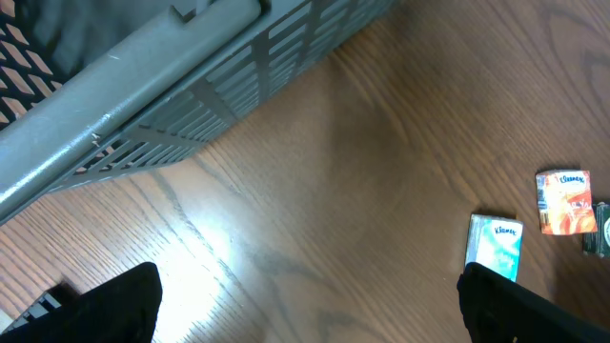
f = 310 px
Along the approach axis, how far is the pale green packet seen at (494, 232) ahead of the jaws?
Still 8.2 in.
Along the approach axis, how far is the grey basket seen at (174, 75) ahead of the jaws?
Still 1.8 in.
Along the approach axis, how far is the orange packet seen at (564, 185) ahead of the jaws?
Still 9.5 in.
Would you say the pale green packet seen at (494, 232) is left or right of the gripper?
That's right.
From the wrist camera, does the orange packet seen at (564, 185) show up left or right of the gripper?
Confirmed: right.
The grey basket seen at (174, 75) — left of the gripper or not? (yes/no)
yes
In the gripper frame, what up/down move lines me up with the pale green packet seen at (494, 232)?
Shift 5.5 in down.
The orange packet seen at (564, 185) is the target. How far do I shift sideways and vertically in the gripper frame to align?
Go 11.8 in right and 3.8 in down.
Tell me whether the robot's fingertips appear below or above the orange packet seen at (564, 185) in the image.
The robot's fingertips appear below the orange packet seen at (564, 185) in the image.
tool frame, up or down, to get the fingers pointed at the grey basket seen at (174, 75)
Shift up.
